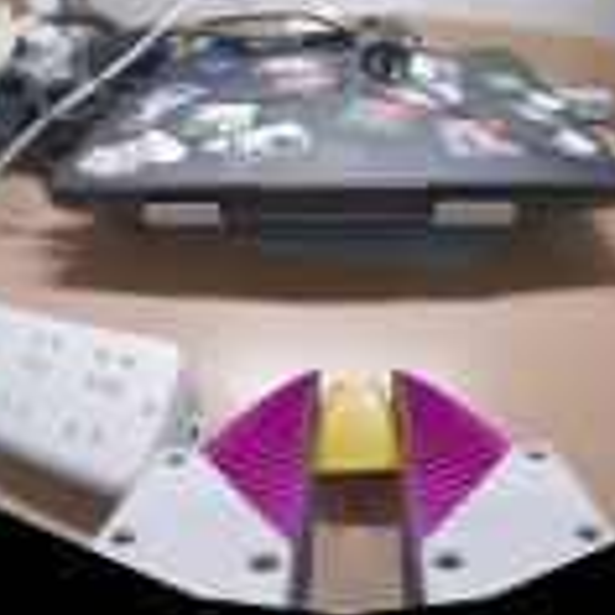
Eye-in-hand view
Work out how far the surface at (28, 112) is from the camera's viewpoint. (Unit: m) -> It's roughly 0.34 m from the lens.
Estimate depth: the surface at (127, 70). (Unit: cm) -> 36 cm from the camera.
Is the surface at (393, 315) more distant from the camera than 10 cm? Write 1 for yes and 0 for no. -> 1
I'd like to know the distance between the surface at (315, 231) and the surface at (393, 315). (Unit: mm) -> 79 mm or so.
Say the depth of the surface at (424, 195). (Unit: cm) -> Around 22 cm.
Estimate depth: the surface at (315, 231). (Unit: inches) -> Maybe 11 in.
